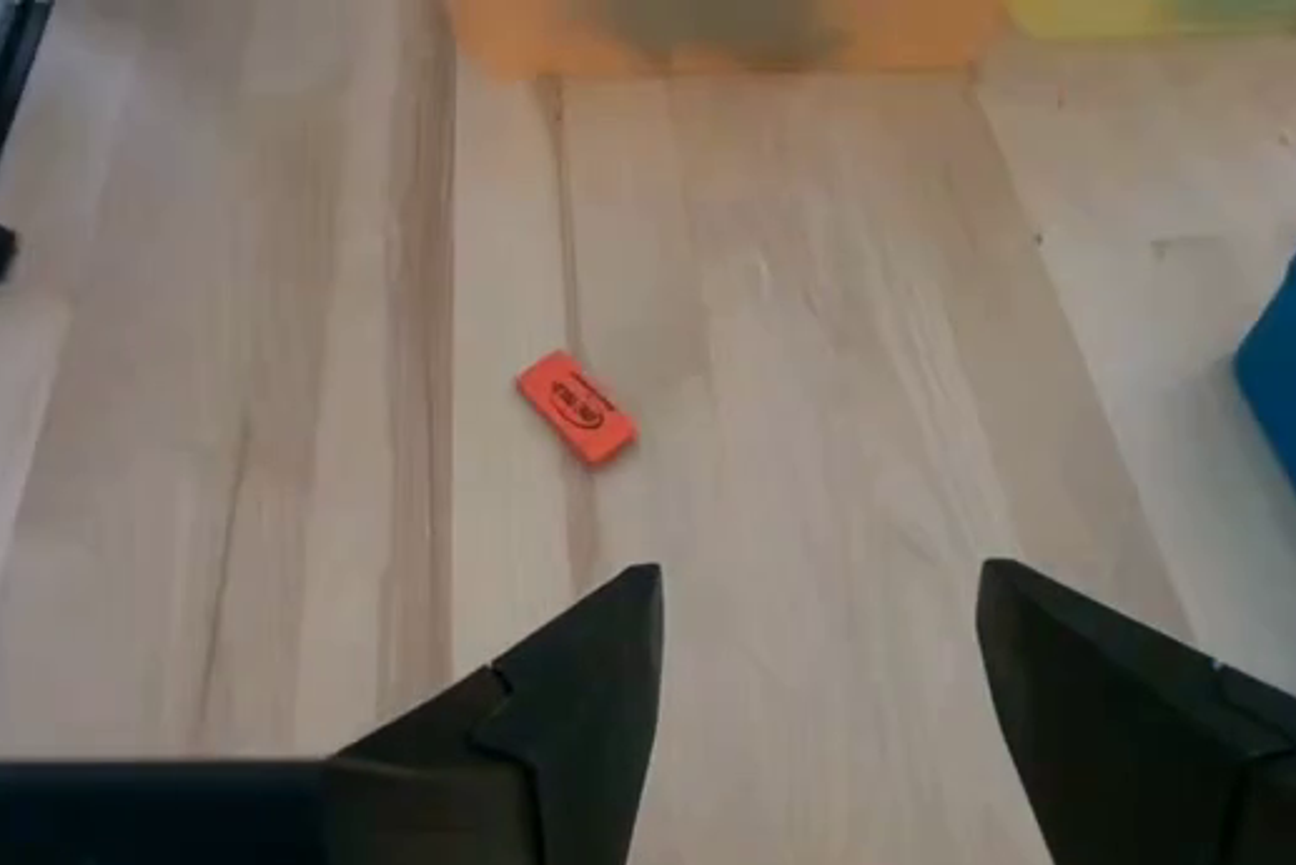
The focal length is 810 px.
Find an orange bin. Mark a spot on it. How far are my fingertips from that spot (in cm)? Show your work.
Where the fingertips would meet: pixel (818, 594), depth ≈ 10.9 cm
Orange bin: pixel (527, 36), depth ≈ 34.7 cm
Forward = object depth − fingertip depth = 34.7 − 10.9 = 23.8 cm
Right of the fingertips ≈ -10.2 cm
Down from the fingertips ≈ -19.9 cm
Distance = √(forward² + right² + down²) = √(23.8² + (-10.2)² + (-19.9)²) = 32.7 cm
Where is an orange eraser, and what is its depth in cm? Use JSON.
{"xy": [567, 397], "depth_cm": 28.3}
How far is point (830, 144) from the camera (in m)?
0.351
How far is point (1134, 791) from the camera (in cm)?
7.1
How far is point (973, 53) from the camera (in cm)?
37.7
